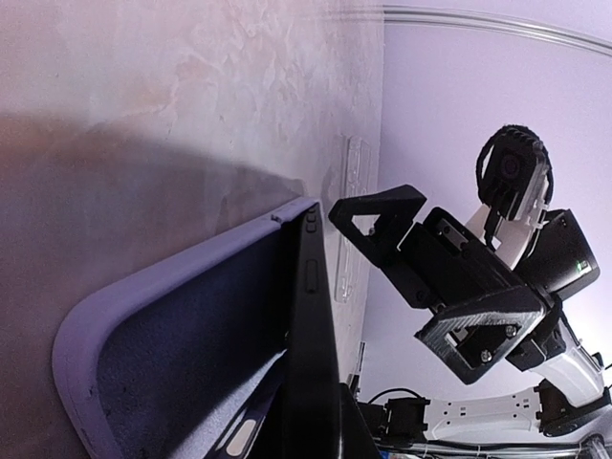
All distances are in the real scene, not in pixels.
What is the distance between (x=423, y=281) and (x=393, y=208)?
0.057 meters

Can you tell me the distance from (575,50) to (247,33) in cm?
81.8

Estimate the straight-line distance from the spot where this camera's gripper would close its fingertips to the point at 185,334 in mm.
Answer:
43

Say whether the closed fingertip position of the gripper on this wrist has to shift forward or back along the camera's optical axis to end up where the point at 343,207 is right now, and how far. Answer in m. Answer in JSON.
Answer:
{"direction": "forward", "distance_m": 0.115}

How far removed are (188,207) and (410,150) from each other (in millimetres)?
648

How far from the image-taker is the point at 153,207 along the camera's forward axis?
0.071 metres

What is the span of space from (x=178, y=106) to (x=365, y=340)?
75.4 centimetres

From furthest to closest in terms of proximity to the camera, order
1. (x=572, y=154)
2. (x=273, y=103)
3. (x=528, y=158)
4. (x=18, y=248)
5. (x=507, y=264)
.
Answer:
(x=572, y=154), (x=507, y=264), (x=528, y=158), (x=273, y=103), (x=18, y=248)

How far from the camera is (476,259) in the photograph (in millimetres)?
208

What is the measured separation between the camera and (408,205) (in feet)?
0.763

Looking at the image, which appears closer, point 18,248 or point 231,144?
point 18,248

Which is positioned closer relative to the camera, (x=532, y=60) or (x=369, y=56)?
(x=369, y=56)

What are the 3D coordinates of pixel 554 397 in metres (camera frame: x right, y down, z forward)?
(0.372, 0.251, 0.369)

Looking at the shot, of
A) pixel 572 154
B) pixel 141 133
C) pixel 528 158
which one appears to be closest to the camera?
pixel 141 133

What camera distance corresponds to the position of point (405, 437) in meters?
0.478

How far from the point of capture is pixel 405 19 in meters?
0.607

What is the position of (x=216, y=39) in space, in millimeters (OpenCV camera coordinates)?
(-26, -54, 83)

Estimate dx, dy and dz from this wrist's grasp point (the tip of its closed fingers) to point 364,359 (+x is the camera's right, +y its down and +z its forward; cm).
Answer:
(13.6, 25.6, 66.4)

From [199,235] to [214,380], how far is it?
4.4cm

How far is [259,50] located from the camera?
10.9 cm

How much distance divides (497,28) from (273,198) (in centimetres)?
72.7

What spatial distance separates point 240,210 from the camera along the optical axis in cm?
11.3

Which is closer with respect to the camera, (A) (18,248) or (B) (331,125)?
(A) (18,248)

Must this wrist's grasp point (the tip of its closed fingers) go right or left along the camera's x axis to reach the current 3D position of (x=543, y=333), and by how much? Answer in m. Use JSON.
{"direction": "right", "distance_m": 0.165}

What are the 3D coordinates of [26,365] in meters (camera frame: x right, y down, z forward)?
(-0.047, 0.023, 0.039)

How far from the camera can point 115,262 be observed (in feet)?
0.199

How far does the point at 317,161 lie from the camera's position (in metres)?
0.198
